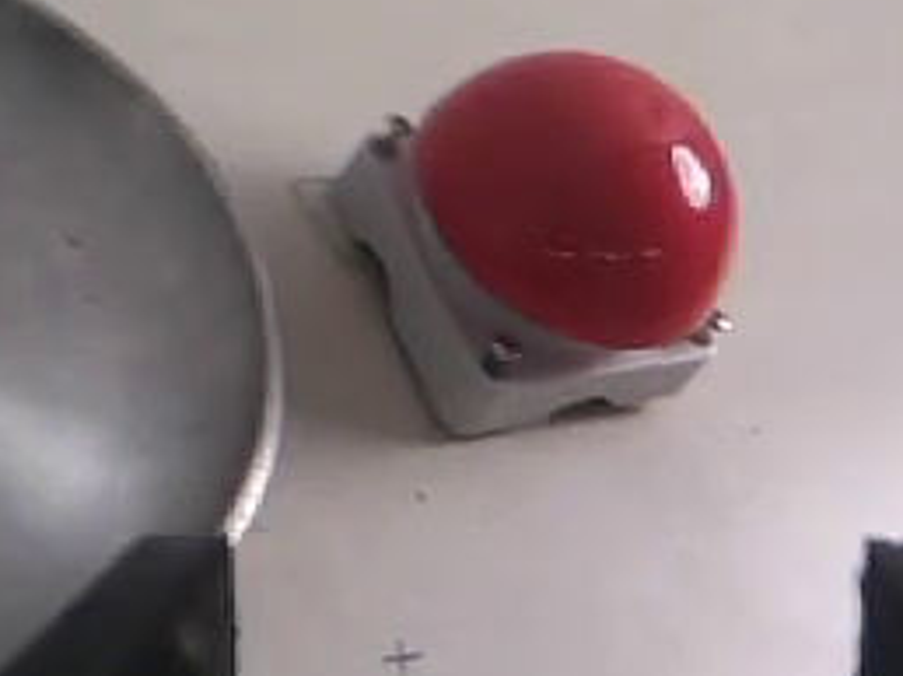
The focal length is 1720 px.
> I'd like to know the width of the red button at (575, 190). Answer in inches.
3.1
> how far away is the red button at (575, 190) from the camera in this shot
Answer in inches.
16.3
